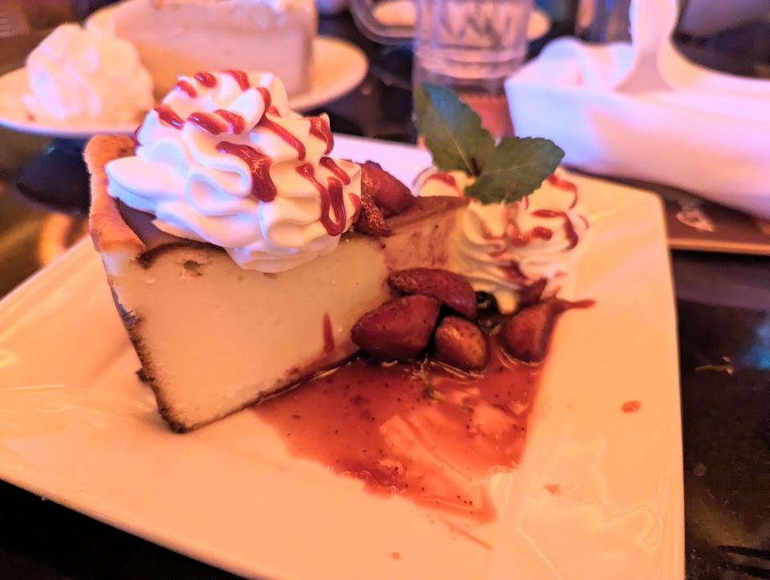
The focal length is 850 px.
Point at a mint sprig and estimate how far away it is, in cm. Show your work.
Pixel: (480, 150)
Endpoints: (415, 107), (540, 184)
Size in pixels = sqrt((540 - 415)**2 + (184 - 107)**2) = 147 px
Actual size ~ 4.6 cm
Depth = focal length * actual size / size in pixels = 850 * 4.6 / 147 = 26.6 cm
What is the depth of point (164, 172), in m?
0.212
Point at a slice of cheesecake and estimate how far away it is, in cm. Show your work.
Pixel: (239, 309)
Endpoints: (117, 306), (444, 264)
Size in pixels = sqrt((444 - 117)**2 + (306 - 264)**2) = 330 px
Actual size ~ 9.0 cm
Depth = focal length * actual size / size in pixels = 850 * 9.0 / 330 = 23.2 cm
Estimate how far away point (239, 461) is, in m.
0.217
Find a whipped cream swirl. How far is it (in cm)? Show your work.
Pixel: (239, 172)
Endpoints: (138, 133), (357, 215)
Size in pixels = sqrt((357 - 138)**2 + (215 - 133)**2) = 234 px
Actual size ~ 5.9 cm
Depth = focal length * actual size / size in pixels = 850 * 5.9 / 234 = 21.4 cm
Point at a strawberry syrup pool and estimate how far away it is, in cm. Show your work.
Pixel: (412, 427)
Endpoints: (261, 418), (525, 430)
Size in pixels = sqrt((525 - 261)**2 + (430 - 418)**2) = 264 px
Actual size ~ 7.2 cm
Depth = focal length * actual size / size in pixels = 850 * 7.2 / 264 = 23.2 cm
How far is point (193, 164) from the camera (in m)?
0.208
